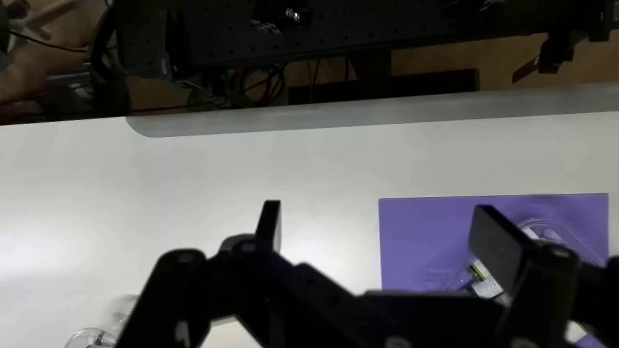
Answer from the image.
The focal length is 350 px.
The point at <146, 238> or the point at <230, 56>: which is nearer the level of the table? The point at <146, 238>.
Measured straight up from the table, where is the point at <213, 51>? About 4.8 centimetres.
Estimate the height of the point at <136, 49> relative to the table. About 5.3 centimetres.
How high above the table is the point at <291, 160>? About 0.0 centimetres.
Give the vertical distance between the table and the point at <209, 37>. About 4.9 centimetres.
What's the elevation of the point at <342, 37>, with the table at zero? About 5.3 centimetres.
